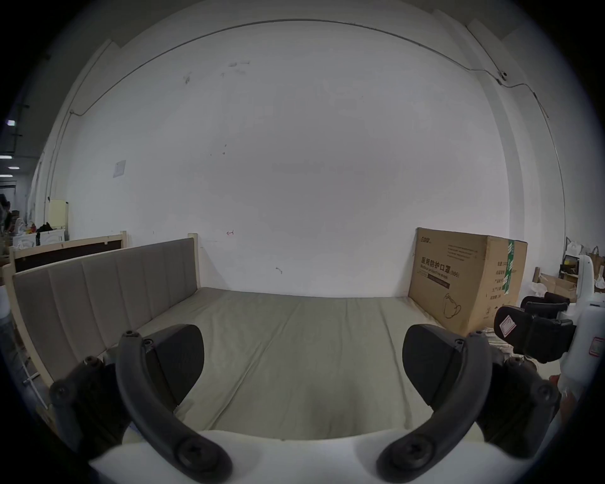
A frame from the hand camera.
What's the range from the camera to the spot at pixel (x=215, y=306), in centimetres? 88.4 cm
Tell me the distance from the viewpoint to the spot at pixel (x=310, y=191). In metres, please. 1.083 m
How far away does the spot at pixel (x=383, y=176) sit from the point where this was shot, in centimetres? 105.7 cm
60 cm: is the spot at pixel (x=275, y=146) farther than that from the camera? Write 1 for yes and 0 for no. 1
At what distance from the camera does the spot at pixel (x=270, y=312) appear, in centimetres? 89.4 cm
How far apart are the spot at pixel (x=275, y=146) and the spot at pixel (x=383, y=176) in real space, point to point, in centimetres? 73.7 cm
